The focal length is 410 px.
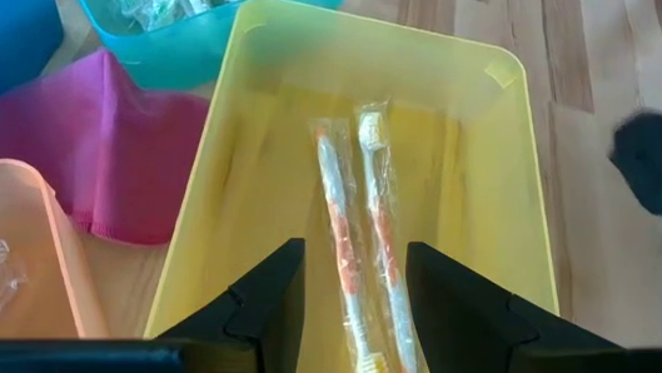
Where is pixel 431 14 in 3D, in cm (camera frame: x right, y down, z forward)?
(9.3, -15.9, 38.0)

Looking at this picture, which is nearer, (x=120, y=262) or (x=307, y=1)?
(x=120, y=262)

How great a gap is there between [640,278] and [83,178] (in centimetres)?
37.0

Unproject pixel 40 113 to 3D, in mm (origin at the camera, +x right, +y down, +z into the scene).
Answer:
(-165, -42, 224)

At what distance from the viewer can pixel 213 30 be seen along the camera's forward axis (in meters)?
0.253

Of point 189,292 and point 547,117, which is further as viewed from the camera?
point 547,117

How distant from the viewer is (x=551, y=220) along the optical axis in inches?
11.85

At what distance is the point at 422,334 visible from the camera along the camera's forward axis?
0.303 feet

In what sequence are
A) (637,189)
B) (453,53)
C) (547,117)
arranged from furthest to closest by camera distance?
1. (547,117)
2. (453,53)
3. (637,189)

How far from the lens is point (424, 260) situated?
0.091 meters

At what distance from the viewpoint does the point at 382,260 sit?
25.2cm

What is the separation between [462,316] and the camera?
0.073 meters

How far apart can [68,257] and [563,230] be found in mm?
313

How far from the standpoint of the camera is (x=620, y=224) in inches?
12.23

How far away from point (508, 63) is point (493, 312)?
24.7 centimetres

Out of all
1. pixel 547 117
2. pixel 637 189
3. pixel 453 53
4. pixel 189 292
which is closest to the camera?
pixel 189 292

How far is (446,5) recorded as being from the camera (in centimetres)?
38.9

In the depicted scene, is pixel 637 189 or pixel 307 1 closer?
pixel 637 189

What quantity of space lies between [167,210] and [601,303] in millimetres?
288

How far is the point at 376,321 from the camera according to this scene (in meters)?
0.232

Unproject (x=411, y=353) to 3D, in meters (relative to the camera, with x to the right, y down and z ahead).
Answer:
(0.045, 0.095, 0.228)

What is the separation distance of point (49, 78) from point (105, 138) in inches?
2.38

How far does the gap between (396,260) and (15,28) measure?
10.83 inches
